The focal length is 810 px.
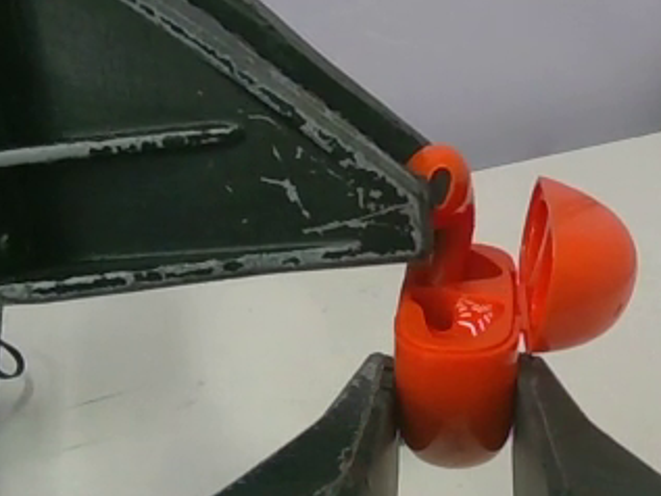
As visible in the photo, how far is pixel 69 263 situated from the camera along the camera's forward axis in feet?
0.49

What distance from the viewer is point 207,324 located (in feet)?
1.96

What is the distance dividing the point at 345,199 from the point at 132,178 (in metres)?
0.04

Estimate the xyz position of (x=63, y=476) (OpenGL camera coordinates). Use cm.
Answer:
(-14.7, -12.8, -47.8)

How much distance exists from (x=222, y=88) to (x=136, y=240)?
0.100ft

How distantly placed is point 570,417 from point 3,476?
1.474 ft

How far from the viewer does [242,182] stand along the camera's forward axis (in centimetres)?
13.8

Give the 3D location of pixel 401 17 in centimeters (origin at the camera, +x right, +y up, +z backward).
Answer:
(6.9, 21.9, -78.0)

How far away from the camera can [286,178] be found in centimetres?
13.6

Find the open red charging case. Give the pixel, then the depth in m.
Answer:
(459, 365), 0.121 m

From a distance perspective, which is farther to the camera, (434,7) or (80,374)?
(434,7)

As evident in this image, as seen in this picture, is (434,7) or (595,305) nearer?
(595,305)

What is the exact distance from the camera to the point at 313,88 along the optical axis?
0.15 metres

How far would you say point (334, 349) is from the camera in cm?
55.1

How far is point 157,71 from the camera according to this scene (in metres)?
0.14

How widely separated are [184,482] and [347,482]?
0.40 m

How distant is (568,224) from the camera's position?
0.12 metres

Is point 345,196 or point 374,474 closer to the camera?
point 374,474
